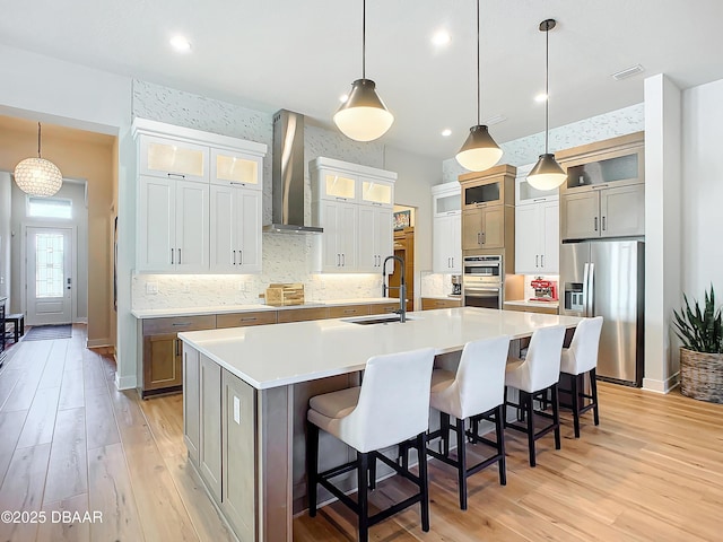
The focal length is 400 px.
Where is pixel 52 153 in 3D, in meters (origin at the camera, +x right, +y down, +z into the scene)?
(-4.88, -1.87, 6.25)

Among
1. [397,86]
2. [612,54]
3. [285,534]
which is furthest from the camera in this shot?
[397,86]

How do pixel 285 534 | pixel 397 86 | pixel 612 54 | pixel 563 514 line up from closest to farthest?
1. pixel 285 534
2. pixel 563 514
3. pixel 612 54
4. pixel 397 86

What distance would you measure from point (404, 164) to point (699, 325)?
4527 mm

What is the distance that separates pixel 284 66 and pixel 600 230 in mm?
4056

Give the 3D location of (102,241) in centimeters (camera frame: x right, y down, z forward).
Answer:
(-453, -52, 692)

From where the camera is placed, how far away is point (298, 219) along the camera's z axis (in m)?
5.11

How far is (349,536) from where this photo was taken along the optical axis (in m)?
1.91

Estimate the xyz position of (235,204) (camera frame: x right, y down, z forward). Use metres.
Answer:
(-1.47, -0.77, 4.63)

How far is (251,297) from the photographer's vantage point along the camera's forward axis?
5090mm

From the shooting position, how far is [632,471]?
2543mm

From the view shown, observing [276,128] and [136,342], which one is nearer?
[136,342]

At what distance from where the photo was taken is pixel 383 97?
15.6 feet

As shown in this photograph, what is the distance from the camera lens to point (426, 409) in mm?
1935

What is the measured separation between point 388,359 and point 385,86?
367cm

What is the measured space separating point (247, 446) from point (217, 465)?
1.66 ft

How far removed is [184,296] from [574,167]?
5104 millimetres

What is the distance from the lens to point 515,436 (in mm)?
3098

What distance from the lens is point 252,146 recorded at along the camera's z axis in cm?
471

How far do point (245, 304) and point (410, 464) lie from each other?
10.4 feet

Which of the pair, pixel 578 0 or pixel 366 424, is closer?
pixel 366 424

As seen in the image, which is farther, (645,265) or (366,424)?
(645,265)

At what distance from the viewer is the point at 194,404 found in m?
2.44
